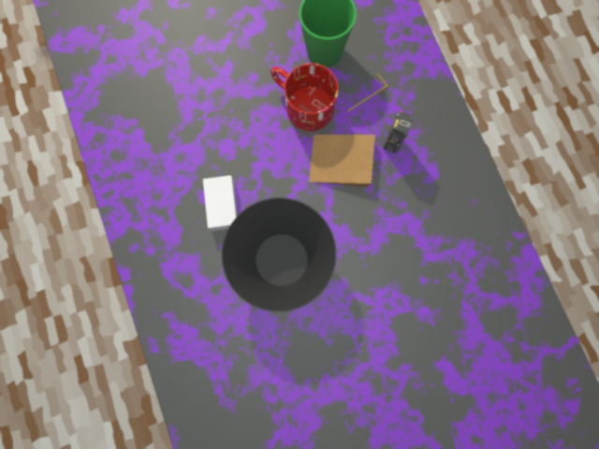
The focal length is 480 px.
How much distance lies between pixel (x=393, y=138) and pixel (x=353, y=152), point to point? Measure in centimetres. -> ~7.1 centimeters
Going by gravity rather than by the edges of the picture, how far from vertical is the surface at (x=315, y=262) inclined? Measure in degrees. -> ~27°
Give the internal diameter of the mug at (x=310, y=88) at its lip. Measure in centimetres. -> ~8.1 centimeters
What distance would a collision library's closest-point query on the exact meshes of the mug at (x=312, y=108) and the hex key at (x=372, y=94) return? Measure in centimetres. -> ~2.2 centimeters
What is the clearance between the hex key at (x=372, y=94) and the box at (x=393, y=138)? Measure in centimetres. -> ~6.9 centimeters
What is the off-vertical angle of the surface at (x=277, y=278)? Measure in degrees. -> ~90°
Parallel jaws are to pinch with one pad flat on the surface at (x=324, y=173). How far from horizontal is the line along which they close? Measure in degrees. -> ~75°
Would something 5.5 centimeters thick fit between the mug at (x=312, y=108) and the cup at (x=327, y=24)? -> no
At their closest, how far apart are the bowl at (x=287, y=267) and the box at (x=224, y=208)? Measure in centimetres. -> ~2.7 centimeters
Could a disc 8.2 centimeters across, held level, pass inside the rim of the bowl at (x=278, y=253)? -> yes
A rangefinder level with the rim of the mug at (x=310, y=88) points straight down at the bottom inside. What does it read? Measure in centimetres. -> ~7.4 centimeters
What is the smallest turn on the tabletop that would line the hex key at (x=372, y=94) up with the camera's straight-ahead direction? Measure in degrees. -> ~59°
